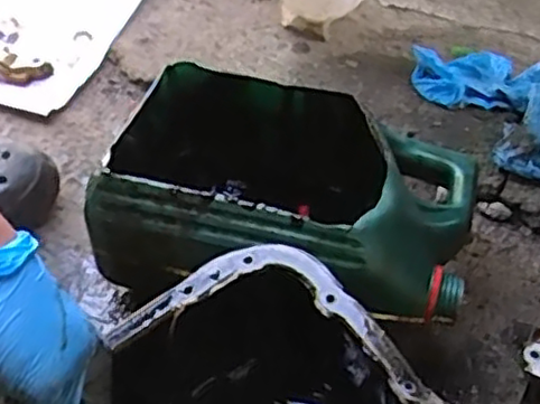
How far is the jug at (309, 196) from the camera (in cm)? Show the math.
Endpoints: (88, 181), (474, 206)
Actual span: about 31.3 cm
Apparent span = sqrt((474 - 88)^2 + (206 - 181)^2) = 387 px
Focal length: about 720 px
Depth = focal length * actual span / apparent span = 720 * 31.3 / 387 = 58.2 cm
